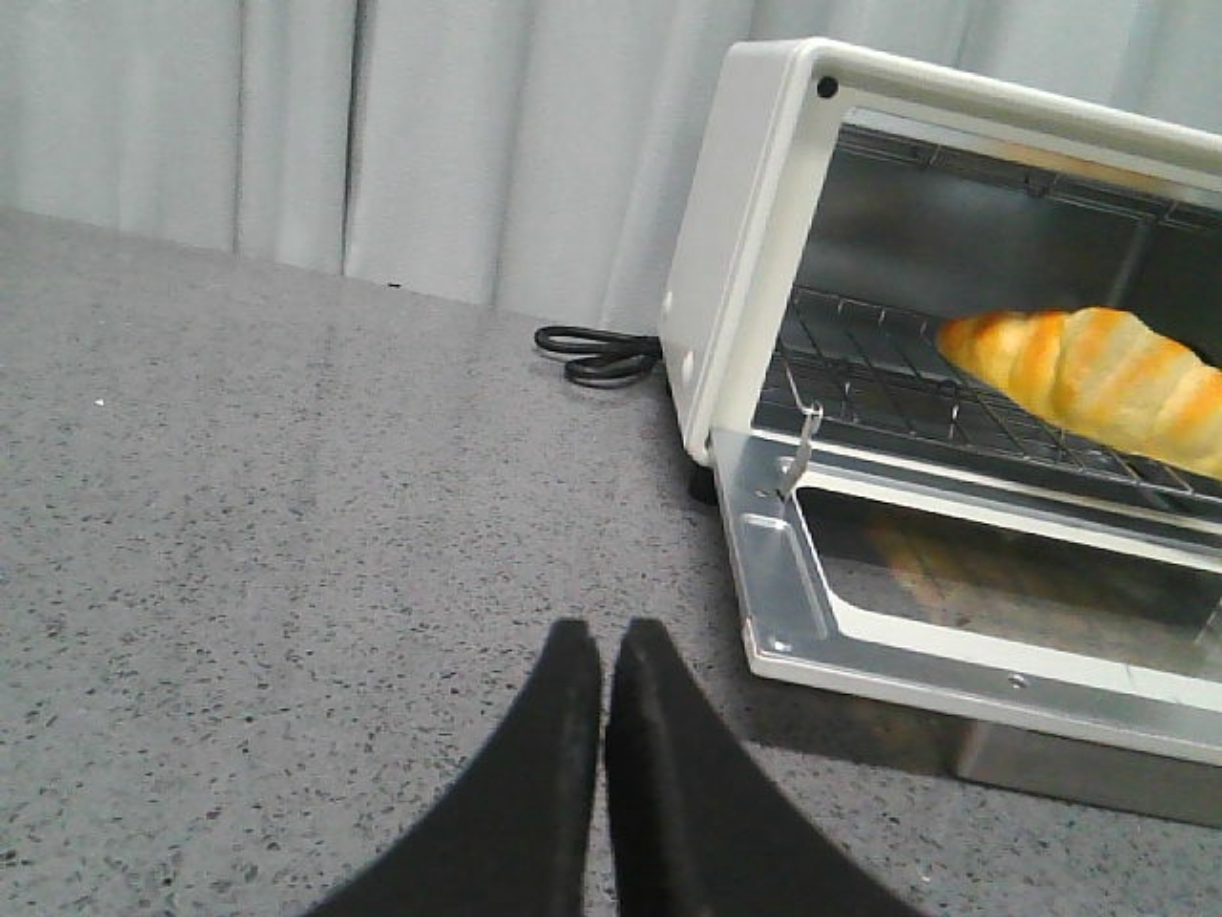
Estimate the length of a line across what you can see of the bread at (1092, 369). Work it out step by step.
Physical size ≈ 5.5 cm
Edge pixels: (1070, 430), (1114, 309)
Size in pixels = sqrt((1114 - 1070)^2 + (430 - 309)^2) = 129 px
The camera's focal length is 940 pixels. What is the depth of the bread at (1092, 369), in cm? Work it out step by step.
Distance = focal length * physical size / size in pixels = 940 * 5.5 / 129 = 40.1 cm
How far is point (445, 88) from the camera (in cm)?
61.7
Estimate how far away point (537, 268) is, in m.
0.667
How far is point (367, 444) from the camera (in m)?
0.422
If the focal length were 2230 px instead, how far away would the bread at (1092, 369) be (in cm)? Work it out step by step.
Distance = focal length * physical size / size in pixels = 2230 * 5.5 / 129 = 95.1 cm
